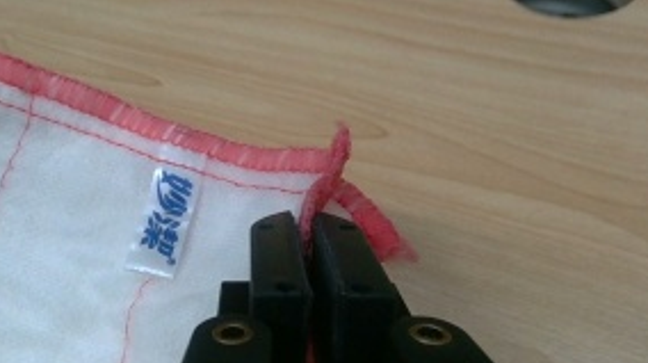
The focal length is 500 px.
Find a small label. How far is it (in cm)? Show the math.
Position in the image: (154, 256)
Edges: (150, 272), (183, 163)
Span in the image = sqrt((183 - 150)^2 + (272 - 163)^2) = 114 px
True span: about 2.7 cm
Distance = focal length * true span / span in the image = 500 * 2.7 / 114 = 11.8 cm
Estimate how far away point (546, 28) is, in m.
0.190
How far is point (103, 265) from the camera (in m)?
0.111
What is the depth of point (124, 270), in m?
0.110
